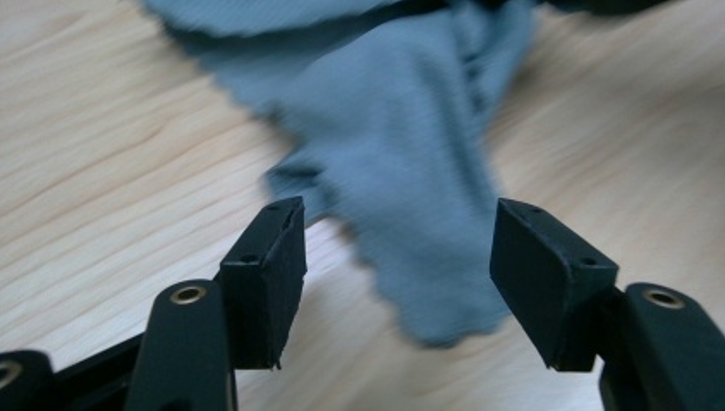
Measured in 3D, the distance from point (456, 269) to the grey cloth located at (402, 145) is 5.2 centimeters.
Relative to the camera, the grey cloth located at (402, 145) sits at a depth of 14.3 centimeters.
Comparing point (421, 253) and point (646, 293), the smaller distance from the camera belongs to point (646, 293).
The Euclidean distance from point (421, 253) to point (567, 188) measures 6.6 centimeters.
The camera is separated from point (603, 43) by 19.1 centimeters.
